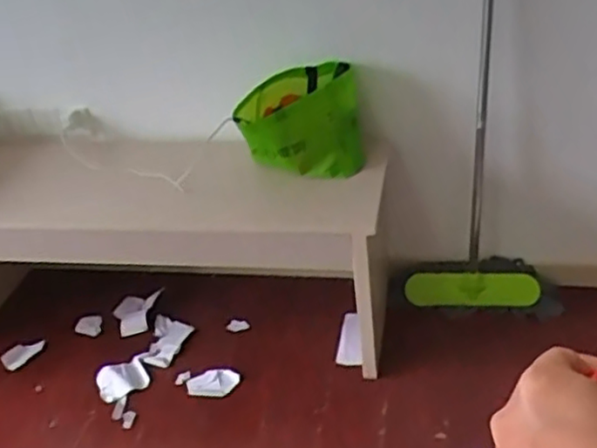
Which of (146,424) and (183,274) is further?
(183,274)

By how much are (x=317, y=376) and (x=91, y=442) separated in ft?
1.931

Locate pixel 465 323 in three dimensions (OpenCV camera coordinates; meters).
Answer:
(0.470, 0.280, 1.888)

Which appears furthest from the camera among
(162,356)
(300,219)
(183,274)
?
(183,274)

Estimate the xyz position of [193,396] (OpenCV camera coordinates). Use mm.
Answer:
(-274, 448, 1777)

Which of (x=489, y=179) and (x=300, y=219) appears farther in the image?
(x=489, y=179)

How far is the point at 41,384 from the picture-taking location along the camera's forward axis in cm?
189.1

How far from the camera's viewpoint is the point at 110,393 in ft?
5.960

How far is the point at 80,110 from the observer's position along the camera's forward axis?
2061 millimetres

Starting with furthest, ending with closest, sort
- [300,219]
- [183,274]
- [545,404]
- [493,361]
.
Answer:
1. [183,274]
2. [493,361]
3. [300,219]
4. [545,404]

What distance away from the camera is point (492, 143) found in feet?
5.495

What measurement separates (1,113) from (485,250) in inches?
58.34

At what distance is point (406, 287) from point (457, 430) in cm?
47.5

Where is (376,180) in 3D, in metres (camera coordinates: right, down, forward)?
(0.188, -0.104, 1.623)

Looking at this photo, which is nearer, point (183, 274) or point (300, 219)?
point (300, 219)

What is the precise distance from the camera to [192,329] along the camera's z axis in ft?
6.383

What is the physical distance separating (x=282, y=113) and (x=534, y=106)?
65.1cm

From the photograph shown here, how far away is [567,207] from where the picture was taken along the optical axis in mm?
1843

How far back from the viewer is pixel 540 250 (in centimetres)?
189.4

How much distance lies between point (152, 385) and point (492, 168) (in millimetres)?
1061

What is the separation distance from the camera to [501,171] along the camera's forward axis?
1.741m

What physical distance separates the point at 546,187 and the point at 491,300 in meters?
0.351

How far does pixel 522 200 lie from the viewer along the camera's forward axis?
1.811 meters
